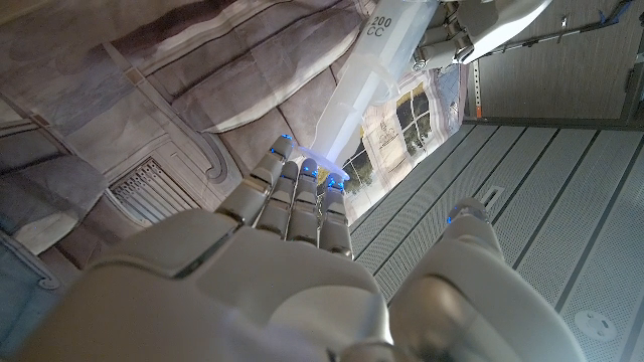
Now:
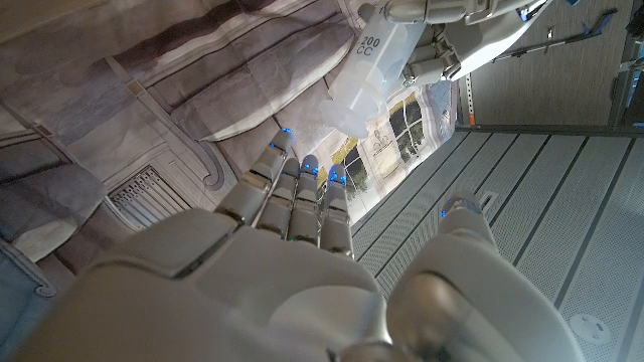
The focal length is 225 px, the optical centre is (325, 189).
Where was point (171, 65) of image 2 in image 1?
[171, 53]
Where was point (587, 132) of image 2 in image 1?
[598, 125]
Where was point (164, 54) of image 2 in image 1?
[164, 41]
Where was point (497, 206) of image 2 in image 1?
[502, 201]
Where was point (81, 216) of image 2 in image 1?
[81, 209]
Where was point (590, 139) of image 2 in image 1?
[601, 133]
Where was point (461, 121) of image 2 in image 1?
[467, 113]
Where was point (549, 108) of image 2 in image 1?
[560, 100]
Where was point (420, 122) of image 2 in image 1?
[427, 114]
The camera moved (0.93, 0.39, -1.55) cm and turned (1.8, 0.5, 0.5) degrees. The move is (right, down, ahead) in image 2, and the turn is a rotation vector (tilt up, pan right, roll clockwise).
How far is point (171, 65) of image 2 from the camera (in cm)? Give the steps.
Match in image 1: (171, 53)
Lens distortion: small, but non-square pixels can throw off triangulation
Estimated depth ≈ 45.9 cm
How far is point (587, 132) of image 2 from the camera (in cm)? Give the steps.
Match in image 1: (598, 125)
Lens distortion: small
With the camera's turn undone = (598, 125) rotated by (-1.8, -0.5, -0.5) degrees = (590, 131)
Shift in x = 590 - 587 = 3 px, too small to triangulate
Estimated depth ≈ 162.2 cm
